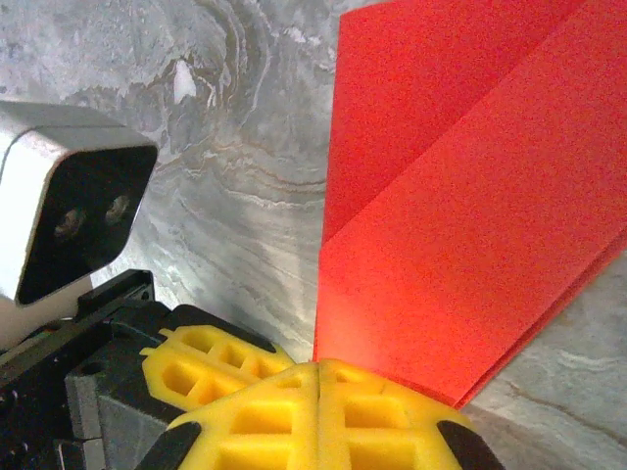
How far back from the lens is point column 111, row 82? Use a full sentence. From the viewpoint of this photo, point column 111, row 82 is 0.238 meters away.
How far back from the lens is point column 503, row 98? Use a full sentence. From the viewpoint of this photo, point column 503, row 98 is 0.070 meters away.
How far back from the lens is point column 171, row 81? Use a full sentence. From the viewpoint of this photo, point column 171, row 81 is 0.176 meters away.
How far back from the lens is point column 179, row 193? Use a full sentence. From the viewpoint of this photo, point column 179, row 193 is 0.186 meters away.
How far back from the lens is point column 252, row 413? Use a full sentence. From the viewpoint of this photo, point column 252, row 413 is 0.072 meters away.
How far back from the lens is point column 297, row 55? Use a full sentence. From the viewpoint of this photo, point column 297, row 55 is 0.114 meters away.
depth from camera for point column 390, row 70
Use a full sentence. In this image, the depth of point column 390, row 70 is roughly 0.088 meters.
